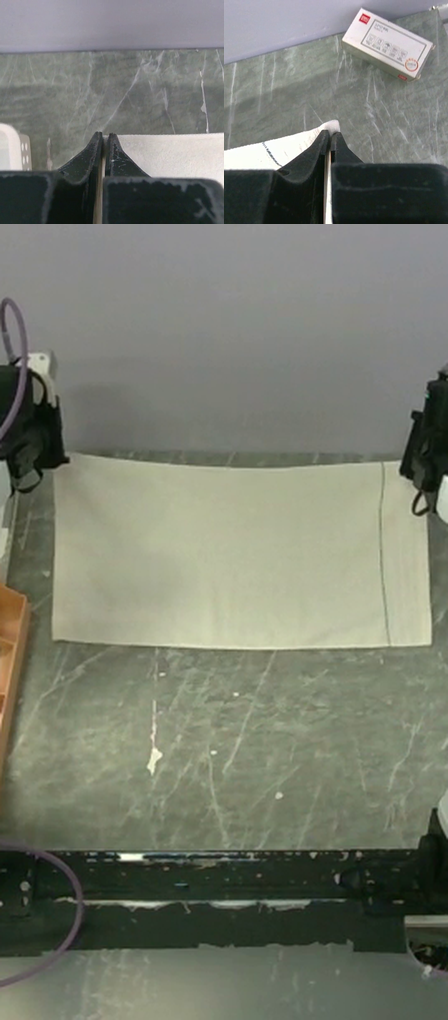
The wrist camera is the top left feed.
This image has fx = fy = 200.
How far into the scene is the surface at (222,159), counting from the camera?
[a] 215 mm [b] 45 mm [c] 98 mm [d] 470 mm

a

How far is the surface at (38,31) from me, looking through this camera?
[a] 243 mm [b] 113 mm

a

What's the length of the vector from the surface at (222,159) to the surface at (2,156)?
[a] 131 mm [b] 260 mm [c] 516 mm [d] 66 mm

b

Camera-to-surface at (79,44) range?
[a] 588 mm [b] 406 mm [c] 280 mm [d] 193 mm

c

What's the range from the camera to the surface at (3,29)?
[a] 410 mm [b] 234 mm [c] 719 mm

b

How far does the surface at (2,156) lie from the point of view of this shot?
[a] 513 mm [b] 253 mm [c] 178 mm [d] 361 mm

b

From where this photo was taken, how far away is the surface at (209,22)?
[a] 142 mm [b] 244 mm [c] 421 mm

b

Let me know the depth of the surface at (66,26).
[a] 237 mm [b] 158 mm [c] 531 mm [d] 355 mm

a

